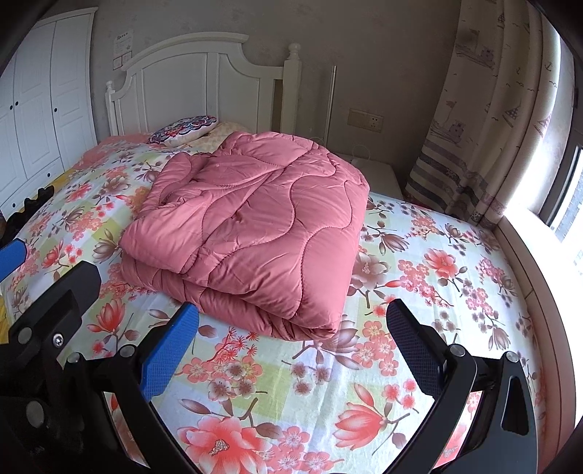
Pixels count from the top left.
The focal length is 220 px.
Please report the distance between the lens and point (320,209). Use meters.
0.240 meters
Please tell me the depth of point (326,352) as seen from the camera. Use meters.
0.233 meters
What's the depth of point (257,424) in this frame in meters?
0.167 meters
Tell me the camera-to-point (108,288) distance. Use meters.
0.256 meters
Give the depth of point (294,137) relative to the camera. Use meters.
0.357 meters
